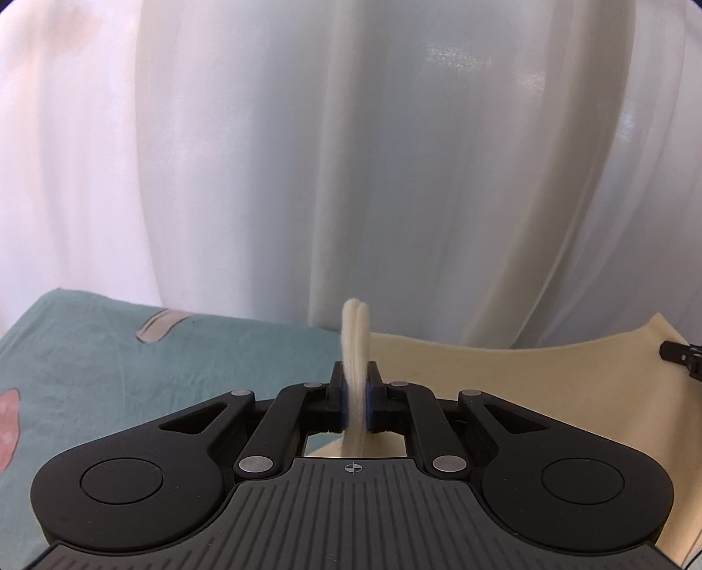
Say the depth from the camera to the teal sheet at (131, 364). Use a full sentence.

The teal sheet at (131, 364) lies at roughly 27.5 cm from the camera.

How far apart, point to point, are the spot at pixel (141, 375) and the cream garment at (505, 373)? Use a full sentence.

distance from the spot at pixel (141, 375) to the cream garment at (505, 373) is roughly 31.4 cm

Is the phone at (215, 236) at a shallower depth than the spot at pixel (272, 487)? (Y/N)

This photo doesn't show any phone.

